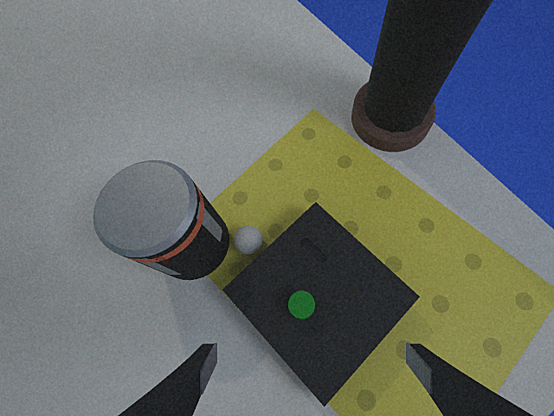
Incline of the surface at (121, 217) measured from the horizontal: 0°
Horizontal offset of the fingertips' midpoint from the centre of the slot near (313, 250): 7.6 centimetres
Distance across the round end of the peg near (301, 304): 2.1 centimetres
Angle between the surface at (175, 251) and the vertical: 0°
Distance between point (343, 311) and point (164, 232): 15.3 centimetres
